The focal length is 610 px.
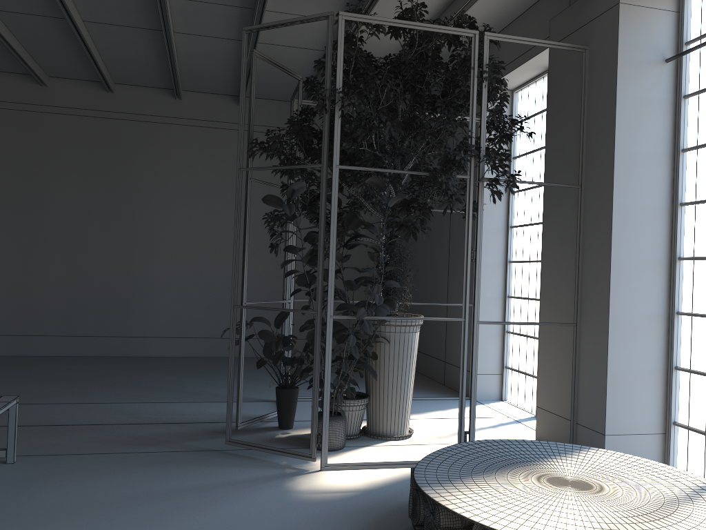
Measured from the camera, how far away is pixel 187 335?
9.95 meters

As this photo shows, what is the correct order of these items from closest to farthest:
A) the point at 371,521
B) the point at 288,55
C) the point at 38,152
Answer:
the point at 371,521 → the point at 288,55 → the point at 38,152

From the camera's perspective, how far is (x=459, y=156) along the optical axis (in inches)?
181

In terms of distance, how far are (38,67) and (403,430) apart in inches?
297

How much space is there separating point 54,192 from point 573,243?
787 cm

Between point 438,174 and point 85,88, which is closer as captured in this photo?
point 438,174

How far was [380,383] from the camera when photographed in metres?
5.44

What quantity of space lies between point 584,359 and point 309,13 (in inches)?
183

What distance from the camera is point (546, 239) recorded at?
5.55 metres

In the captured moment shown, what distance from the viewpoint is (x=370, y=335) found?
209 inches

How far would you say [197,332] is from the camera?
9983 mm

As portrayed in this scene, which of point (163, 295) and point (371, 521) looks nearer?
point (371, 521)

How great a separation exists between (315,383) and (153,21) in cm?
503

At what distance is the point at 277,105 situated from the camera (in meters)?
10.3

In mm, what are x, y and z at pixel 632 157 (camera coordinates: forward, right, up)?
(4701, 2149, 824)

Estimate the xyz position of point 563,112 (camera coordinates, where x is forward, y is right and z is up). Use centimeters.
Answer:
(537, 185, 134)

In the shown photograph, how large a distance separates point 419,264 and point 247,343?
3151 millimetres

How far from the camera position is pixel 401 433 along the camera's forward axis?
18.0 feet

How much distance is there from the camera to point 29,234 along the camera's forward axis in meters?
9.41

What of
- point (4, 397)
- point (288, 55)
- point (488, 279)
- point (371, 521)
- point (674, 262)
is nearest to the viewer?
point (371, 521)

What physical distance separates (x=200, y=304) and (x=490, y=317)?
193 inches

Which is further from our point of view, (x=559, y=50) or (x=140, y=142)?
(x=140, y=142)

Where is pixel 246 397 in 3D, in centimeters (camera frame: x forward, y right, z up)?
(701, -122, -151)
